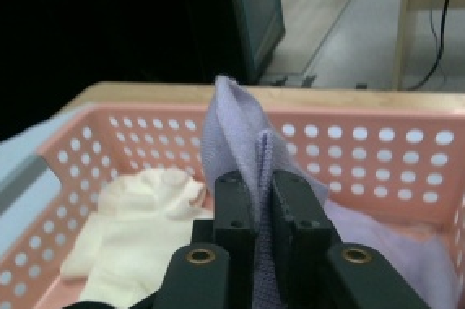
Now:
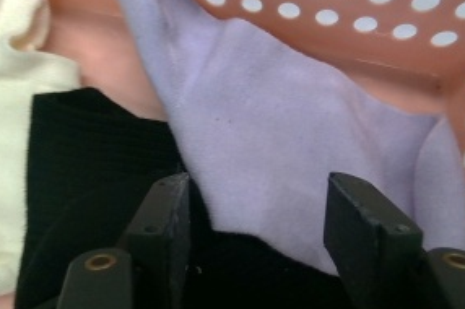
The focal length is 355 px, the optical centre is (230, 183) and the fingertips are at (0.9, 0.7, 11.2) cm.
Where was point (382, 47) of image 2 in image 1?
[397, 205]
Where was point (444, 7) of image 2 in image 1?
[420, 178]
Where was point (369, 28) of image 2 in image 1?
[384, 193]
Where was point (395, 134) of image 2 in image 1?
[412, 253]
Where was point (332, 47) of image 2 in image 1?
[366, 207]
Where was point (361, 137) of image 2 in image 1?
[387, 253]
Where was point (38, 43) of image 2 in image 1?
[199, 203]
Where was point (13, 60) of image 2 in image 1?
[187, 211]
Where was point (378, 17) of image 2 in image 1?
[385, 186]
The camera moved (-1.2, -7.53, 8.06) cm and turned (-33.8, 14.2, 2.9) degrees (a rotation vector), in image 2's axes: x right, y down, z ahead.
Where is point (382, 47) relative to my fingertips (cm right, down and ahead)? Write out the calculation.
In image 1: (397, 205)
Lens distortion: small
Without the rotation = (397, 205) rotated by (33.8, -14.2, -2.9) degrees = (309, -24)
Shift in x = 309 - 382 = -73 px
Pixels from centre = 309 - 230 = 79 px
Depth = (focal length * move right - pixels from centre * move ahead) / shift = (355 * (-1.2) - 79 * 8.06) / (-73) = (-426 - 636.74) / (-73) = -1062.74 / (-73) = 14.6 cm
Right of the camera = (x - centre x) * depth / focal length = (382 - 230) * 14.6 / 355 = 6.3 cm
Down from the camera = (y - centre y) * depth / focal length = (47 - 183) * 14.6 / 355 = -5.6 cm
Offset = (right, down, depth) - fingertips = (6.3, -5.6, 14.6) - (0.9, 0.7, 11.2) = (5.4, -6.3, 3.4) cm
Would closing now pinch that exact spot? no
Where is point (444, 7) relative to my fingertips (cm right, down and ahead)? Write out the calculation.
In image 1: (420, 178)
Lens distortion: small
Without the rotation = (420, 178) rotated by (33.8, -14.2, -2.9) degrees = (337, -58)
Shift in x = 337 - 444 = -107 px
Pixels from centre = 337 - 230 = 107 px
Depth = (focal length * move right - pixels from centre * move ahead) / shift = (355 * (-1.2) - 107 * 8.06) / (-107) = (-426 - 862.42) / (-107) = -1288.42 / (-107) = 12.0 cm
Right of the camera = (x - centre x) * depth / focal length = (444 - 230) * 12.0 / 355 = 7.2 cm
Down from the camera = (y - centre y) * depth / focal length = (7 - 183) * 12.0 / 355 = -5.9 cm
Offset = (right, down, depth) - fingertips = (7.2, -5.9, 12.0) - (0.9, 0.7, 11.2) = (6.3, -6.6, 0.8) cm
Would closing now pinch that exact spot? no
